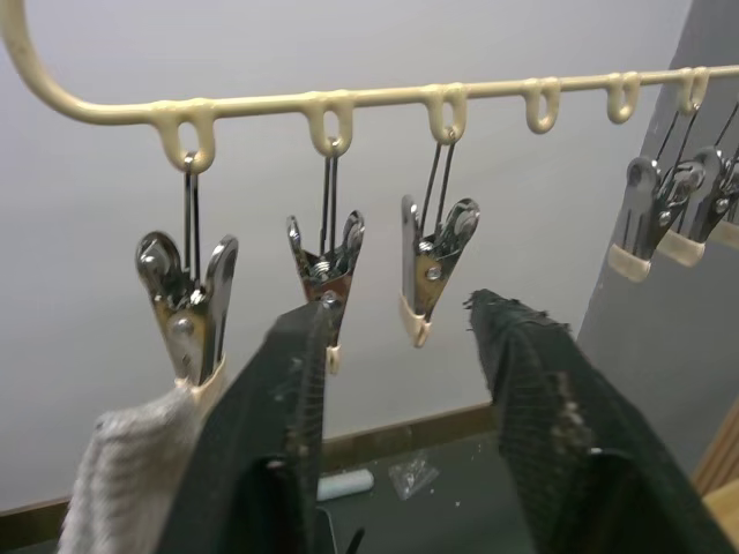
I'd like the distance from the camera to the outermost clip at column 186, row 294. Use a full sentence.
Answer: The outermost clip at column 186, row 294 appears at a camera distance of 17.2 cm.
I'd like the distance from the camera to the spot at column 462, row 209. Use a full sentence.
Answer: The spot at column 462, row 209 appears at a camera distance of 23.4 cm.
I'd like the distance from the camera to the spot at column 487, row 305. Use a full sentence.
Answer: The spot at column 487, row 305 appears at a camera distance of 9.5 cm.
